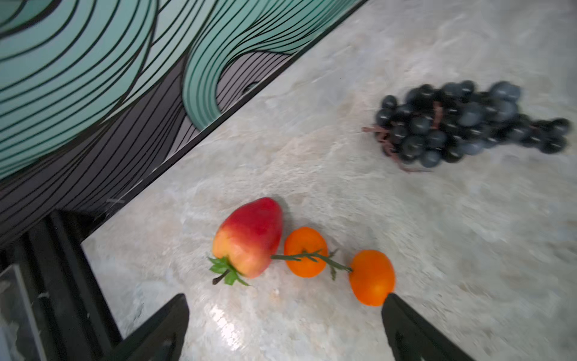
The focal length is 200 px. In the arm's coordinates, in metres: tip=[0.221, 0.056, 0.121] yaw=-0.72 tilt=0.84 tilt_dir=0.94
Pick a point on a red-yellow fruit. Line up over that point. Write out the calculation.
Red-yellow fruit: at (250, 238)
Where the gripper would land: (293, 284)
Offset right in the image ≈ -0.034 m
Offset up in the image ≈ 0.036 m
Image right, in the arm's axes = (cos(yaw), sin(yaw)) = (cos(-0.72), sin(-0.72)) = (0.752, -0.659)
Image up, in the arm's axes = (-sin(yaw), cos(yaw)) = (0.659, 0.752)
Move = offset right × image right + offset up × image up = -0.034 × (0.752, -0.659) + 0.036 × (0.659, 0.752) = (-0.002, 0.049) m
Target = tip + move = (0.221, 0.056) + (-0.002, 0.049) = (0.219, 0.105) m
Distance to move = √((-0.002)² + 0.049²) = 0.049 m
Lined up before the move (within 0.02 m)? 0.049 ≥ 0.02, so no
